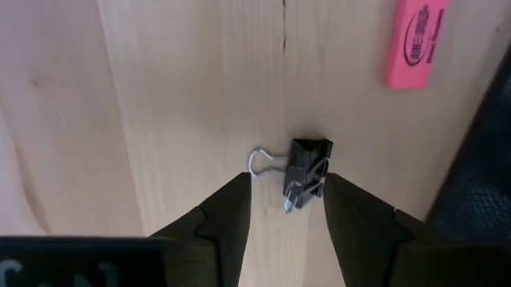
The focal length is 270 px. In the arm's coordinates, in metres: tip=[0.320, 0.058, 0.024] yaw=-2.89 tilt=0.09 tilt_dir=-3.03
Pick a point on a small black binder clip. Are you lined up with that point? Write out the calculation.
Small black binder clip: pixel (311, 155)
Spot straight below the gripper: (277, 150)
Error right in the image ≈ 0.016 m
Error up in the image ≈ 0.000 m
Image right, in the arm's axes = (cos(yaw), sin(yaw)) = (cos(-2.89), sin(-2.89)) = (-0.969, -0.249)
Image up, in the arm's axes = (-sin(yaw), cos(yaw)) = (0.249, -0.969)
Move = error right × image right + error up × image up = 0.016 × (-0.969, -0.249) + 0.000 × (0.249, -0.969) = (-0.016, -0.004) m
New position = tip + move = (0.320, 0.058) + (-0.016, -0.004) = (0.304, 0.054) m
Distance to move = √((-0.016)² + (-0.004)²) = 0.016 m
Lined up (within 0.02 m)? 0.016 < 0.02, so yes
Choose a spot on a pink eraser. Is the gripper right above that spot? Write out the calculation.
Pink eraser: pixel (421, 34)
Spot straight below the gripper: (277, 150)
Error right in the image ≈ 0.064 m
Error up in the image ≈ 0.057 m
Image right, in the arm's axes = (cos(yaw), sin(yaw)) = (cos(-2.89), sin(-2.89)) = (-0.969, -0.249)
Image up, in the arm's axes = (-sin(yaw), cos(yaw)) = (0.249, -0.969)
Move = error right × image right + error up × image up = 0.064 × (-0.969, -0.249) + 0.057 × (0.249, -0.969) = (-0.048, -0.071) m
New position = tip + move = (0.320, 0.058) + (-0.048, -0.071) = (0.272, -0.013) m
Distance to move = √((-0.048)² + (-0.071)²) = 0.086 m
Lined up (within 0.02 m)? 0.086 ≥ 0.02, so no
